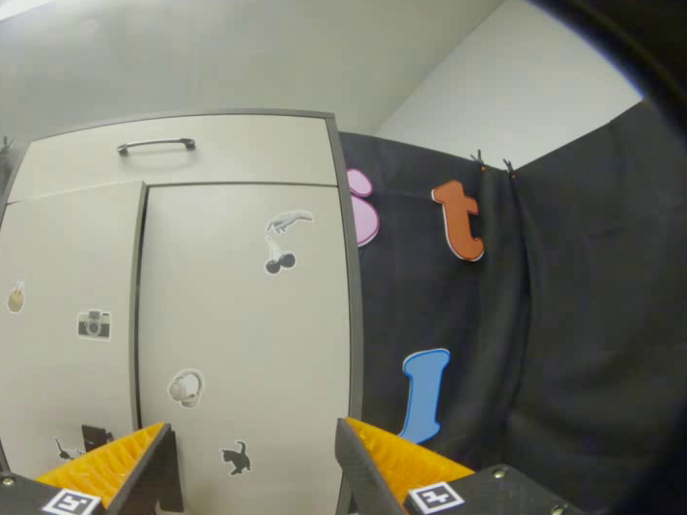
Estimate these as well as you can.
Prompt: distance from camera to the surface at [186, 68]? Answer in cm.
Response: 124.2 centimetres

Prompt: distance from camera to the surface at [223, 345]? Answer in cm.
Response: 31.1 centimetres

Prompt: distance from camera to the surface at [385, 389]? Answer in cm.
Response: 67.5 centimetres

Prompt: distance from camera to the surface at [387, 224]? Answer in cm.
Response: 79.0 centimetres

Prompt: distance from camera to the surface at [203, 380]? Answer in cm.
Response: 29.0 centimetres

